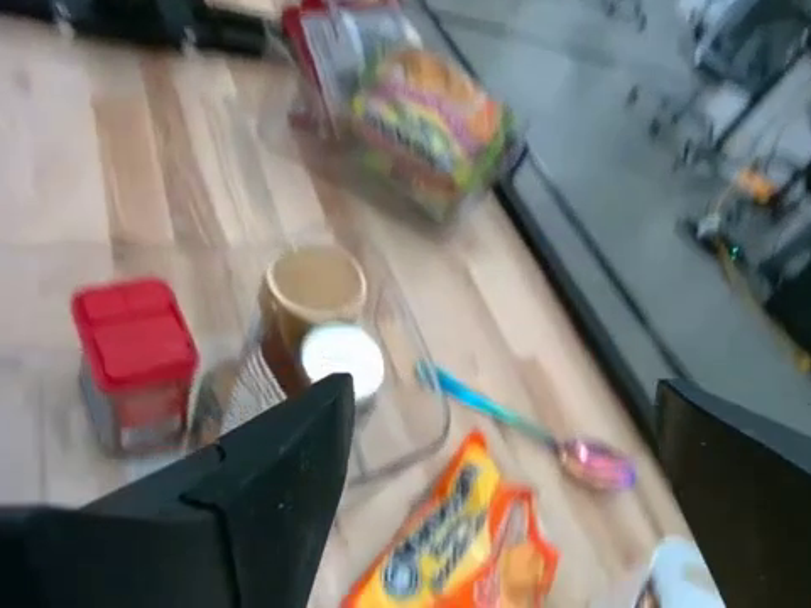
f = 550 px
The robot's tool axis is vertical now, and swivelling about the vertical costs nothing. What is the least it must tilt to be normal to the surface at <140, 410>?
around 88°
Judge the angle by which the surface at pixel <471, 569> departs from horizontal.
around 12°
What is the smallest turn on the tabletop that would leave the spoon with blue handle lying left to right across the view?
around 22°
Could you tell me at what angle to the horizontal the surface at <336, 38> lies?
around 53°
